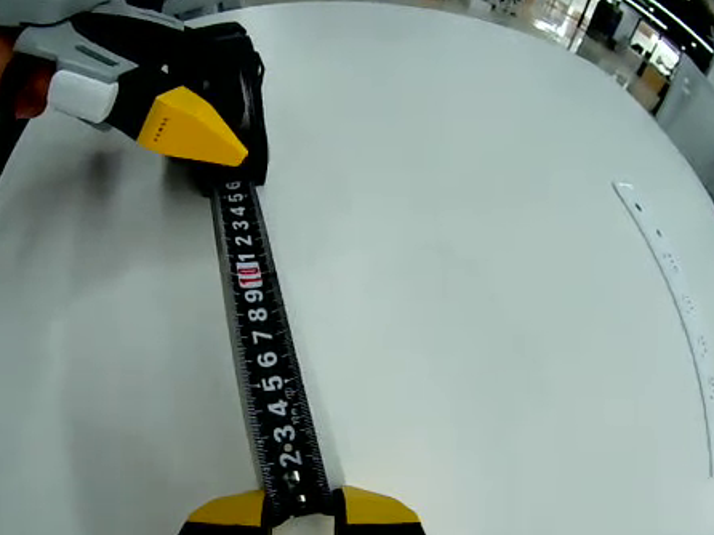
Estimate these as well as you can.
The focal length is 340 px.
nearer of the point at (284, 58) and the point at (340, 474): point at (340, 474)
which nearer the point at (421, 175) vs the point at (452, 495): point at (452, 495)
lens-to-point at (141, 348) distance (cm): 13
distance the point at (141, 348) to the point at (340, 474) (cm): 11
estimated depth of the point at (575, 364) (cm): 16
distance from camera to the point at (370, 111) (cm): 23
est. distance the point at (421, 175) to the point at (370, 111) (cm): 7
